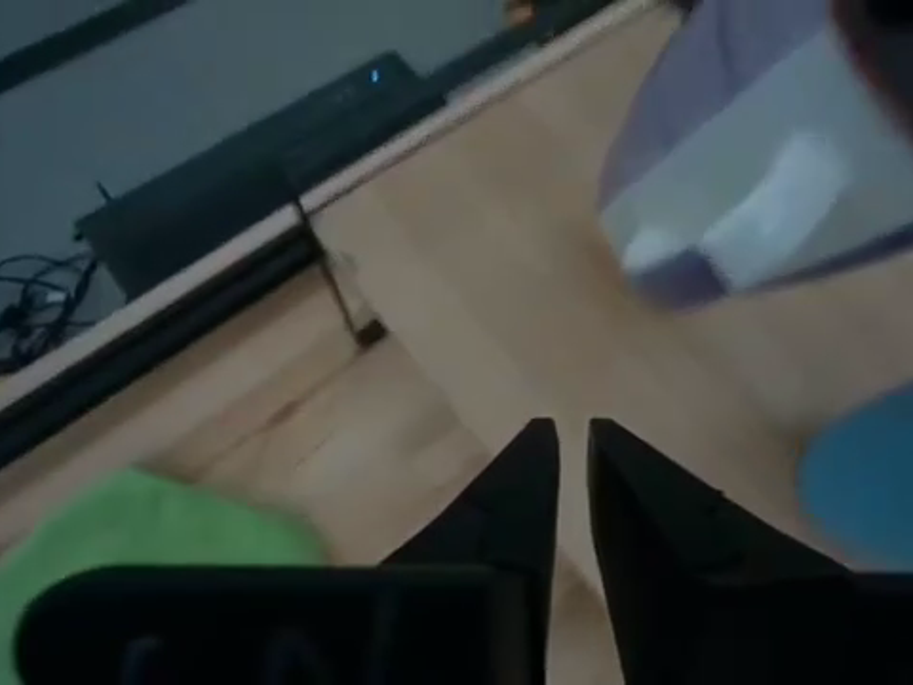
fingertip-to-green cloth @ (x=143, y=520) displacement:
Left 20.9 centimeters, down 13.6 centimeters, forward 16.9 centimeters.
